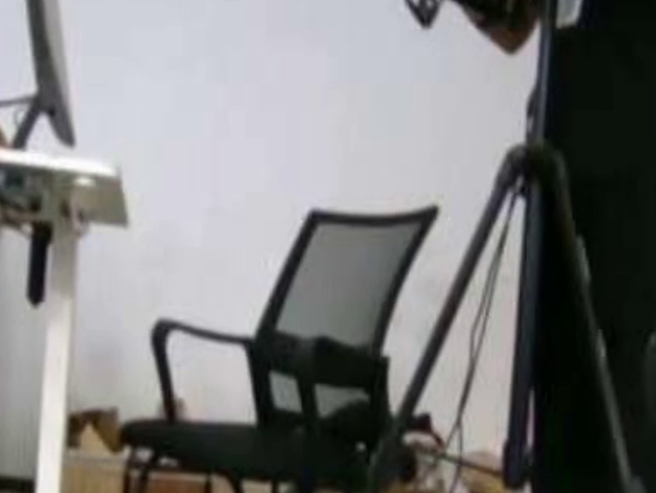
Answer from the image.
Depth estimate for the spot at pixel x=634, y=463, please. roughly 128.8 centimeters
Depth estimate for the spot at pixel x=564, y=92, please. roughly 147.5 centimeters
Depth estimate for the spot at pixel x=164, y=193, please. roughly 342.8 centimeters
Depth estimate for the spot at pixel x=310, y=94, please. roughly 359.1 centimeters
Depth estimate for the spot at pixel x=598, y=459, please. roughly 136.3 centimeters
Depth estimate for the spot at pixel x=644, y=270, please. roughly 134.2 centimeters
